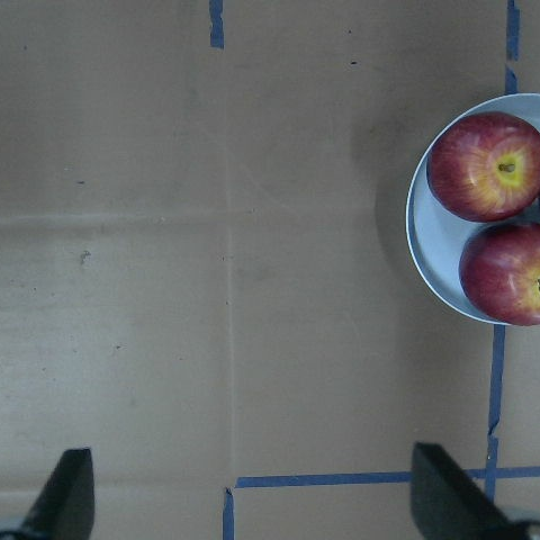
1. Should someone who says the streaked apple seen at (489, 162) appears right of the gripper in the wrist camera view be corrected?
No.
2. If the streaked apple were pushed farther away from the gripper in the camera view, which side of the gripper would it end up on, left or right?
Right.
